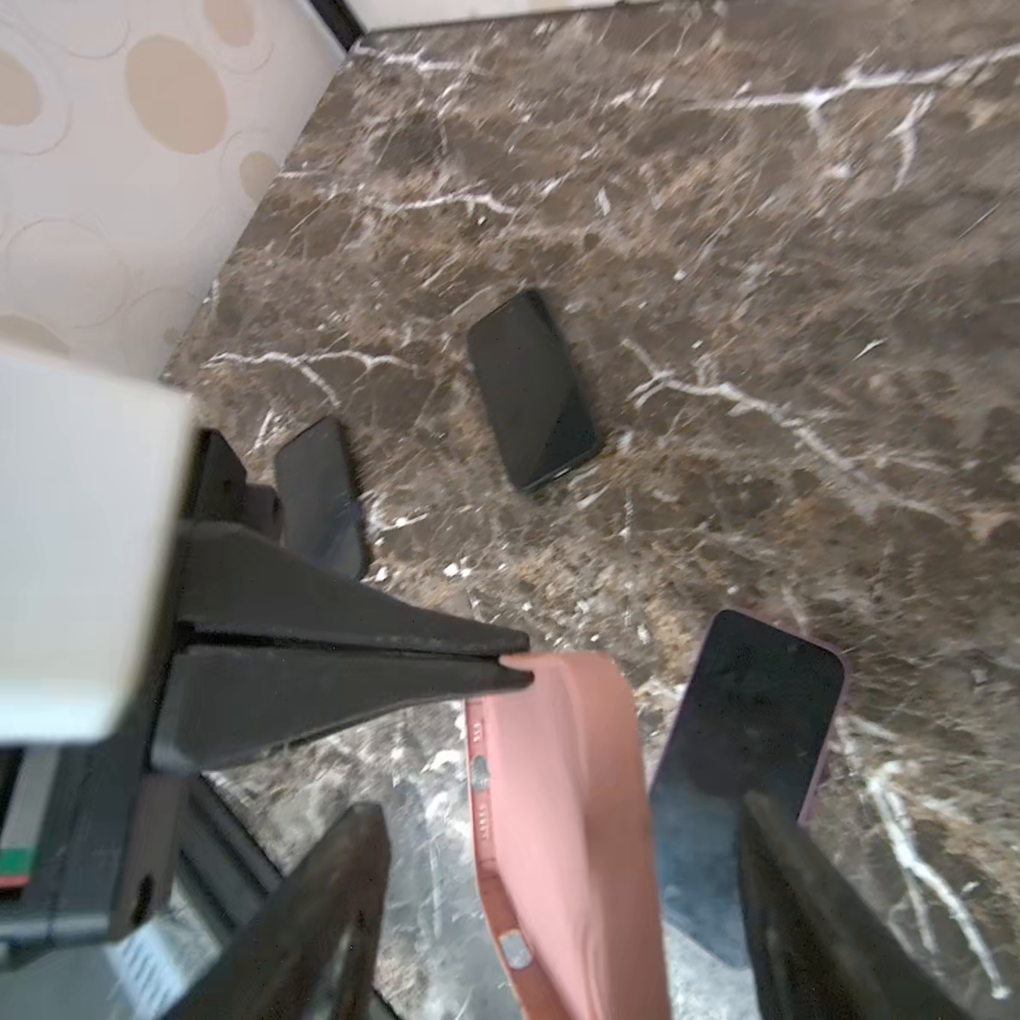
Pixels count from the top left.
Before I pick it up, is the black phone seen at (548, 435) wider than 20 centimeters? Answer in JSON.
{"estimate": false}
